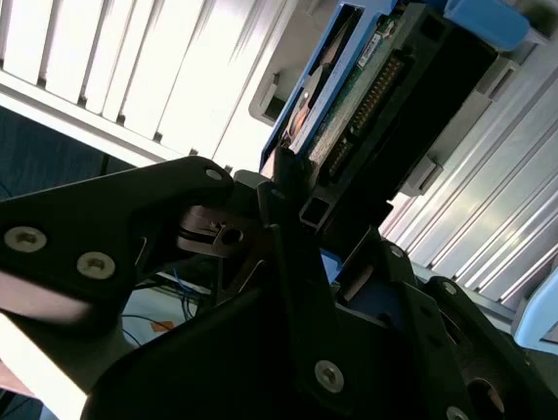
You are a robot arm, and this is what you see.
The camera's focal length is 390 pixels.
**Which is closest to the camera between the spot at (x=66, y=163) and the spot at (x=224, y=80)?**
The spot at (x=224, y=80).

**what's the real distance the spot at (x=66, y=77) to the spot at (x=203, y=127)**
~5.4 inches.

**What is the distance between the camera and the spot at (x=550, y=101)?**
~14.8 inches.

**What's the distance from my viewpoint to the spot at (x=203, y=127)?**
~15.8 inches.

